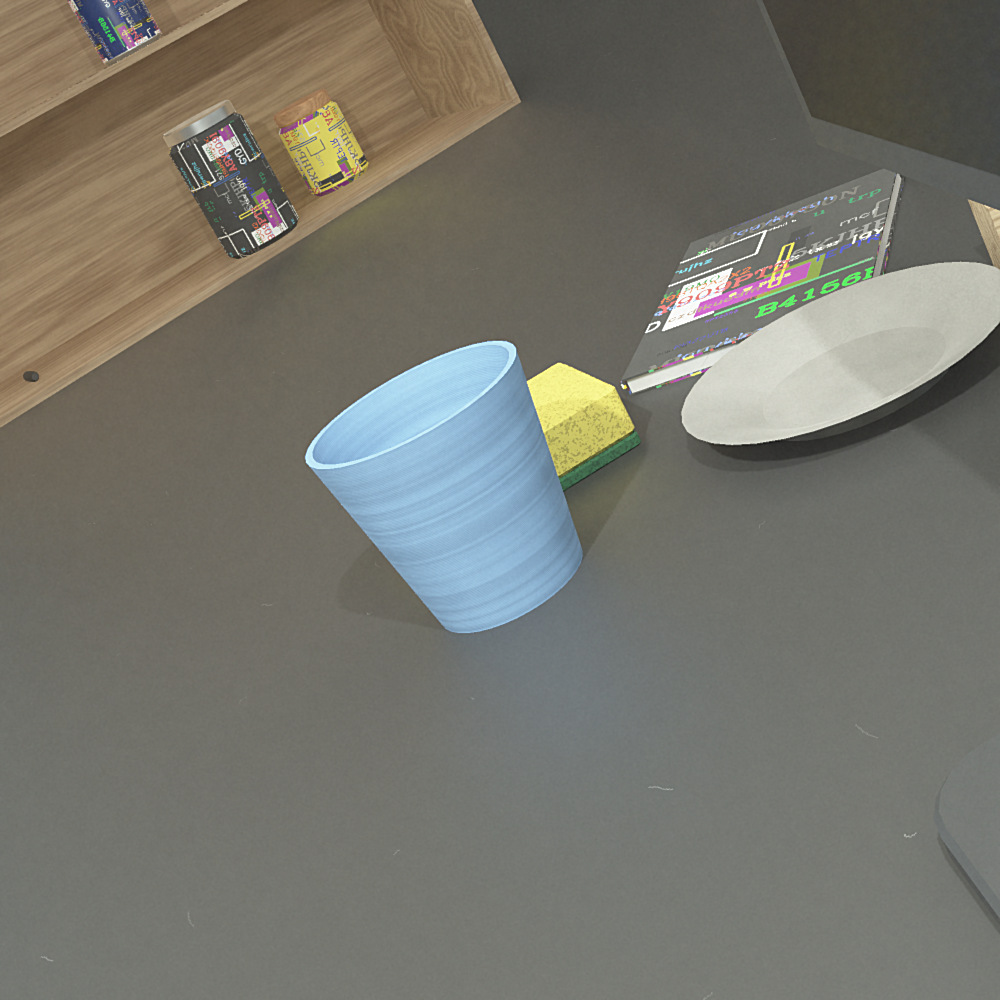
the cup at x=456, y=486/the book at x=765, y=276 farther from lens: The book.
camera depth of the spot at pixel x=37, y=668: 0.83 m.
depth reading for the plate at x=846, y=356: 0.66 m.
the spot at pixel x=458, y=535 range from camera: 0.58 m.
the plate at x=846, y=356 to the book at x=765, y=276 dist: 0.13 m.
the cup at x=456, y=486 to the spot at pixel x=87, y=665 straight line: 0.31 m.
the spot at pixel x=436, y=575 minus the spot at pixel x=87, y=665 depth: -0.20 m.
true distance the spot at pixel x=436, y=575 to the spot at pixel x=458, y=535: 0.02 m.
